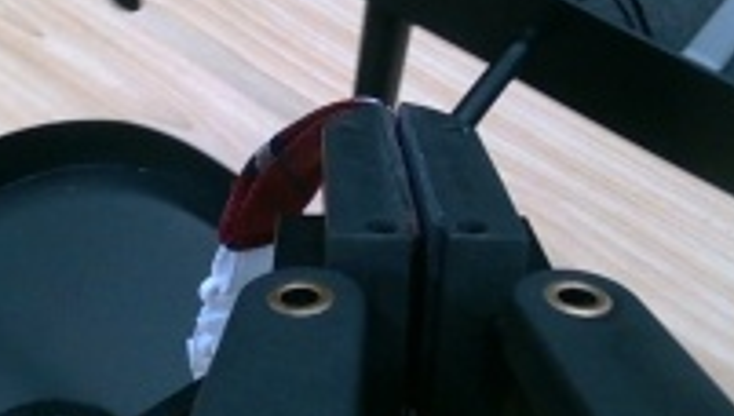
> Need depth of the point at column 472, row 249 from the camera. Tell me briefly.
Estimated at 78 mm.
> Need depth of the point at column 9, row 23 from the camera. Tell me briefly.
Estimated at 391 mm.
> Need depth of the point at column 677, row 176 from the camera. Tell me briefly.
Estimated at 380 mm.
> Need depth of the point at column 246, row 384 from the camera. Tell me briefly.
Estimated at 61 mm.
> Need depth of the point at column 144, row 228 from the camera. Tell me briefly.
Estimated at 329 mm.
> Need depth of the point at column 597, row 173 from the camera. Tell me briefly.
Estimated at 375 mm.
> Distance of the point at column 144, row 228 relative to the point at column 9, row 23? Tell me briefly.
Somewhere around 150 mm.
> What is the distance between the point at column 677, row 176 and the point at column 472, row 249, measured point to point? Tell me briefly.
~331 mm
